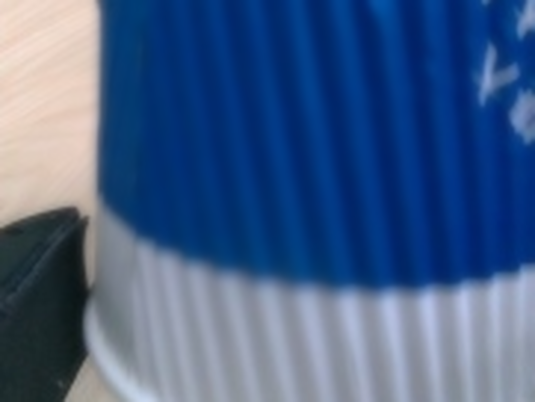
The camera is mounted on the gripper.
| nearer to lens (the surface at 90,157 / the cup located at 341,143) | the cup located at 341,143 |
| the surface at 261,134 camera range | 6.1 centimetres |
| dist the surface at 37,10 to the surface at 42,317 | 38.8 centimetres |
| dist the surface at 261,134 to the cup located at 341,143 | 0.8 centimetres |
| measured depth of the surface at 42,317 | 8.1 centimetres |
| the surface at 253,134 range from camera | 6.1 centimetres |
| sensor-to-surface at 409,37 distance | 5.5 centimetres |
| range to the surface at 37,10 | 42.1 centimetres |
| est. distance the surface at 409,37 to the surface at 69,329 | 6.2 centimetres |
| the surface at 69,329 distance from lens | 8.9 centimetres |
